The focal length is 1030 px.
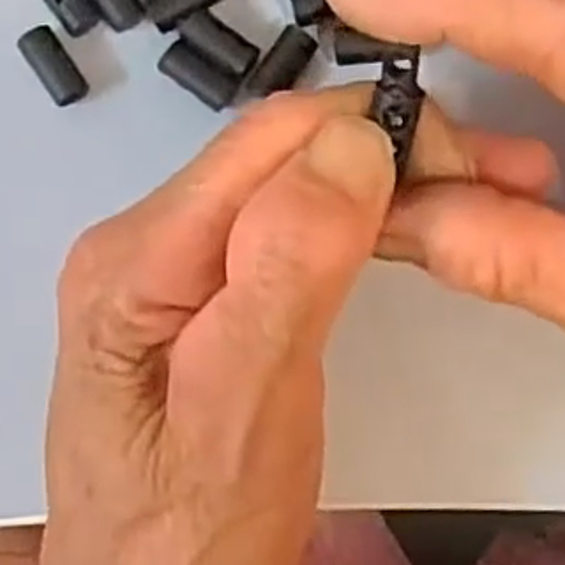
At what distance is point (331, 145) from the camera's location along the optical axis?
17.8 cm

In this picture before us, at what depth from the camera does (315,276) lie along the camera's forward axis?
0.557ft

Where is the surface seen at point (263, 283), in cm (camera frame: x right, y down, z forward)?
(-0.3, 0.0, 16.9)

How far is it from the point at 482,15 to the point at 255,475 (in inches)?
3.22

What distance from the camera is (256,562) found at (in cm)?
17.6

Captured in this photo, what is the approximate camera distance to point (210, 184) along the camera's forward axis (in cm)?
18.3

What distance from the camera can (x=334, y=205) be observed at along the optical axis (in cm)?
17.2

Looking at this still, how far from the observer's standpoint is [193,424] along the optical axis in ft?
0.559

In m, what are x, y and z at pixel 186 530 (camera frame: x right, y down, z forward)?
(-0.016, 0.040, 0.172)

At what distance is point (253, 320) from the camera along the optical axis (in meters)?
0.169

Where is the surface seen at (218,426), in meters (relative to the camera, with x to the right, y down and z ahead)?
(-0.010, 0.023, 0.169)

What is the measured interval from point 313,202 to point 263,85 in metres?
0.074

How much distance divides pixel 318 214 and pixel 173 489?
0.051 meters

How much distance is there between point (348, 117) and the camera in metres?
0.180

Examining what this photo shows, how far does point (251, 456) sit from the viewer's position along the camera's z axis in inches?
6.62

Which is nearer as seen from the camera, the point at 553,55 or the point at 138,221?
the point at 553,55

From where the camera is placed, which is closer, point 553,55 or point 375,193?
point 553,55

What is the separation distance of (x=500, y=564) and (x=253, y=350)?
8.56 inches

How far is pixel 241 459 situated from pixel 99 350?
3.4 cm

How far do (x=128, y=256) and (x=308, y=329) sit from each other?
0.036 meters
